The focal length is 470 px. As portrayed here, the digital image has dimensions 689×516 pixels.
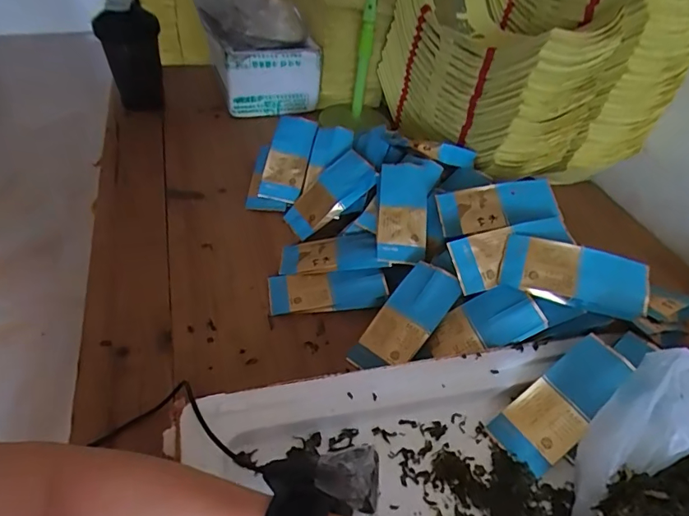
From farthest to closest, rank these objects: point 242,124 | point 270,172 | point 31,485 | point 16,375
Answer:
1. point 16,375
2. point 242,124
3. point 270,172
4. point 31,485

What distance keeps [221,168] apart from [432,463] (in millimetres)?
795

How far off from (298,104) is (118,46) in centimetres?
31.0

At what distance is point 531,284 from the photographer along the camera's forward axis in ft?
1.473

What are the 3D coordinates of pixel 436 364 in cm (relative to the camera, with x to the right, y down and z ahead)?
(8.2, 9.6, 42.2)

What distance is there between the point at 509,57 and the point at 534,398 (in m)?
0.408

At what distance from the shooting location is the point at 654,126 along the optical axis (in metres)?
0.652

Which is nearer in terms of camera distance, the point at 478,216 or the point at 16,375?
the point at 478,216

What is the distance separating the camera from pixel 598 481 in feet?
1.070

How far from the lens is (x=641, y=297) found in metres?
0.427

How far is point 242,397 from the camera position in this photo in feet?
1.255

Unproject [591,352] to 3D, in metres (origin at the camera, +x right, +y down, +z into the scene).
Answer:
(0.218, 0.083, 0.415)

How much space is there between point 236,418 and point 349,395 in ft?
0.310

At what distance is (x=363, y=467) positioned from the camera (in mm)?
311

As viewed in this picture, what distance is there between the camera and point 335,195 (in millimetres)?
596

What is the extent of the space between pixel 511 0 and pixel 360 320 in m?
0.580

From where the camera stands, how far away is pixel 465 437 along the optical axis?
0.409 m

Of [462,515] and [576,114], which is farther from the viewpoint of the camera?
[576,114]

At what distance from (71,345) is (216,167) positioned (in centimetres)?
57.0

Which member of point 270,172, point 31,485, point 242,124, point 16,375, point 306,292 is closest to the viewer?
point 31,485

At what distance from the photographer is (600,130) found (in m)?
0.628

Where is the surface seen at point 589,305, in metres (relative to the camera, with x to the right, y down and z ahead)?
(0.226, 0.044, 0.433)

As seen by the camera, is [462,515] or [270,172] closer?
[462,515]
